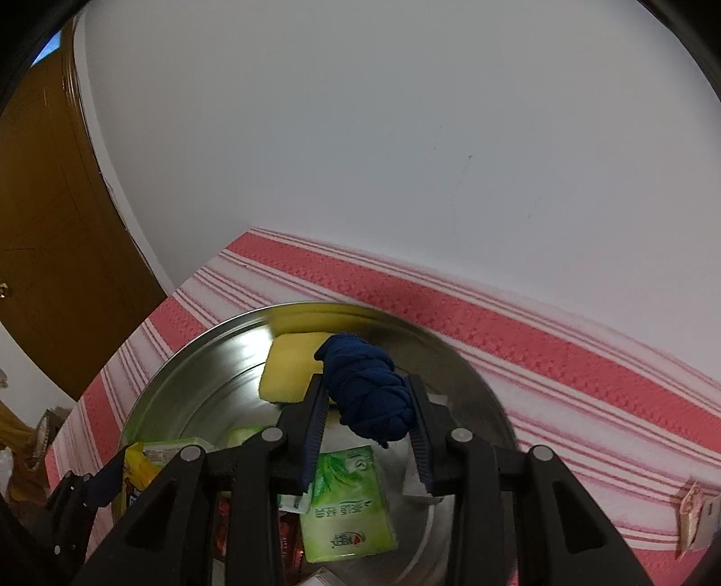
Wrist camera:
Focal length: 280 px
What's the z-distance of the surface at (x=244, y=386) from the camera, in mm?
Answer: roughly 246 mm
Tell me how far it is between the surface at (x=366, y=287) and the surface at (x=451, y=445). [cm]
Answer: roughly 29.3 cm
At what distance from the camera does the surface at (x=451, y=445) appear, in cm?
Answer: roughly 7.3 cm
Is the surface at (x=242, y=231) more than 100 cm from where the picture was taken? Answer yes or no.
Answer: no
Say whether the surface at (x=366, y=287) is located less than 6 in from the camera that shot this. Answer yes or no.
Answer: no
